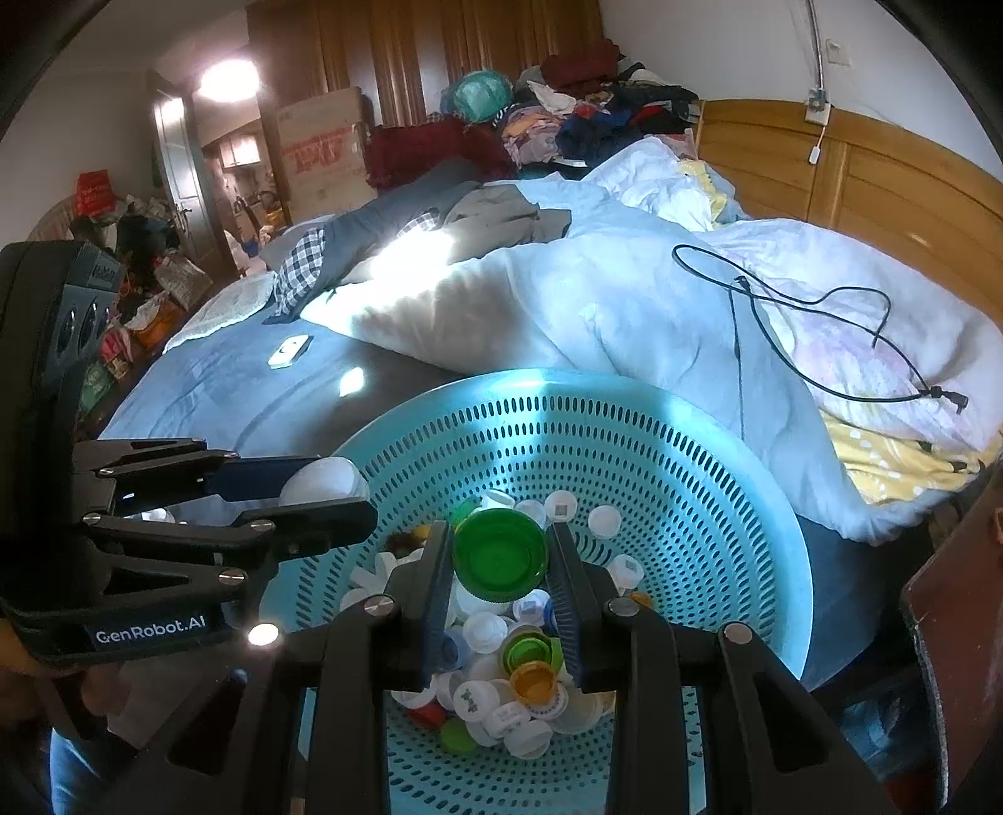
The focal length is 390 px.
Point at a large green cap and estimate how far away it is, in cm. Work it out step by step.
Location: (500, 552)
Opposite edges: (500, 508), (500, 602)
Span in pixels = 602 - 508 = 94 px
Actual span ≈ 3.0 cm
Distance from the camera = focal length · actual span / span in pixels = 390 · 3.0 / 94 = 12.4 cm
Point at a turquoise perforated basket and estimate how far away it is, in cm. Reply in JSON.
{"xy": [690, 451], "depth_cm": 28.6}
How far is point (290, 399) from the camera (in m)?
0.569
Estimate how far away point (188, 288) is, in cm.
151.6
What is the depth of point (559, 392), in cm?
34.0
